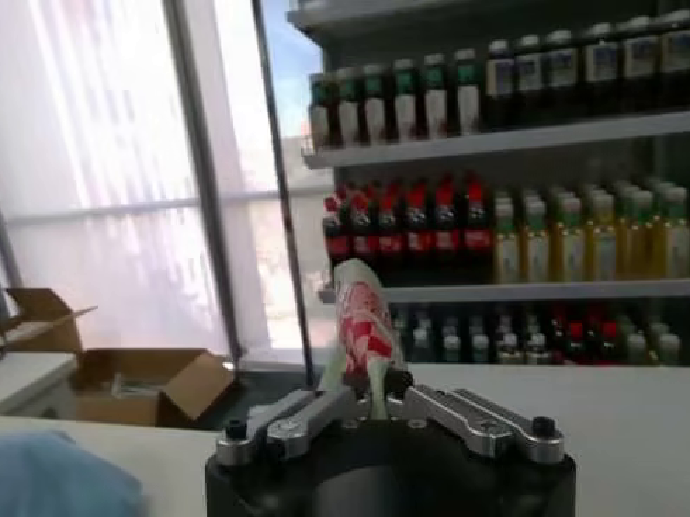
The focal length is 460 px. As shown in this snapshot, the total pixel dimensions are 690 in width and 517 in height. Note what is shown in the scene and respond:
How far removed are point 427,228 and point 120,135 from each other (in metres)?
1.479

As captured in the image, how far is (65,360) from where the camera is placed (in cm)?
86.7

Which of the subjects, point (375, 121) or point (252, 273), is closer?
point (375, 121)

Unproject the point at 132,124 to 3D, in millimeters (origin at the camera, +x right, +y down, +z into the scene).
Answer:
(-883, -558, 1926)

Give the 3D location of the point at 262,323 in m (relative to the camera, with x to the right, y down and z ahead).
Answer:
(-0.373, 0.294, 2.083)

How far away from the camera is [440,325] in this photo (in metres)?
1.312

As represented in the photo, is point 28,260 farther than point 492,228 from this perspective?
Yes

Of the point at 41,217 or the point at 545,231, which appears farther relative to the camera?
the point at 41,217

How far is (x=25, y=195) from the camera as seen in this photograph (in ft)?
7.020

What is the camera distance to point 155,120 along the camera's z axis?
190.1 cm

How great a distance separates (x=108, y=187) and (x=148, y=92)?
18.33 inches

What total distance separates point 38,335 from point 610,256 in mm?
2221

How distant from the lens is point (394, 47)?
1.336 meters

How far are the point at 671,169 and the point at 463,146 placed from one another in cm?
51.5

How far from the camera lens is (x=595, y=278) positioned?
107.6cm

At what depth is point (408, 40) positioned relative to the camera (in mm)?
1314

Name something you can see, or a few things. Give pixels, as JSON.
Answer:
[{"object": "blue cloth", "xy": [17, 478]}]

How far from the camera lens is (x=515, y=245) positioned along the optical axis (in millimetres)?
1096
